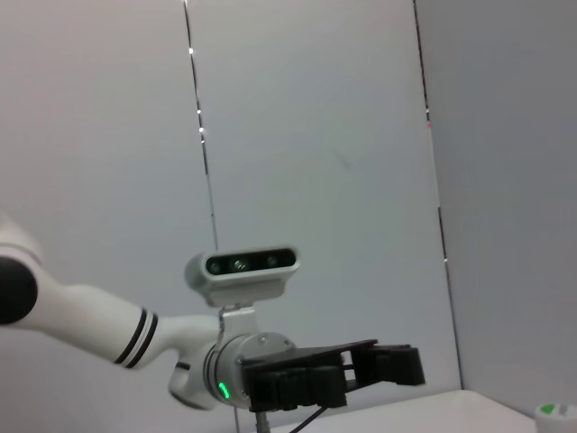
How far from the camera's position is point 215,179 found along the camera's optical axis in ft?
2.82

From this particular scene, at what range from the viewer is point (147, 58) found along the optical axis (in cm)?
83.1

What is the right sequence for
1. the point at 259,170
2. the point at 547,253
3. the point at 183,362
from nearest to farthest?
1. the point at 183,362
2. the point at 547,253
3. the point at 259,170

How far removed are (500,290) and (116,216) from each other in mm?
598

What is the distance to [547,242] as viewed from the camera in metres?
0.75

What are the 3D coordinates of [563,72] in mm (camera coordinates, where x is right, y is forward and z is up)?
(335, 687, 181)

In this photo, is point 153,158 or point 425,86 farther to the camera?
point 425,86

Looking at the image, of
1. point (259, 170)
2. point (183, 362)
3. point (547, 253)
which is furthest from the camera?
point (259, 170)

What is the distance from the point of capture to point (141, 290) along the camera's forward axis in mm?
821

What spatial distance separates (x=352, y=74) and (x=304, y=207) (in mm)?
246

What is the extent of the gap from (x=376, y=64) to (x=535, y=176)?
1.128ft

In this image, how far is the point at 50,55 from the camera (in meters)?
0.79

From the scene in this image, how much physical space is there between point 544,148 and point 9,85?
73.9 centimetres

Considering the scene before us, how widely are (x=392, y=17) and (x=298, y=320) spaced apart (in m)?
0.55

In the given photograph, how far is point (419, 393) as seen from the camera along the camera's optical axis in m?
0.97

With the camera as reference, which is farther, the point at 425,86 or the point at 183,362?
the point at 425,86

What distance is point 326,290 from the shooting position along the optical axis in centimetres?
91.8

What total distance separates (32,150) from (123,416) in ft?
1.35

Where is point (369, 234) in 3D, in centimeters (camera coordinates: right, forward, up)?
(12.9, 94.5, -3.0)

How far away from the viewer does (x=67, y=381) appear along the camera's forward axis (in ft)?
2.61

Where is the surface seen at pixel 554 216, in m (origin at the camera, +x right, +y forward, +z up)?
(0.345, 0.731, 0.001)

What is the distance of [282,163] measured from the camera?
0.90 m
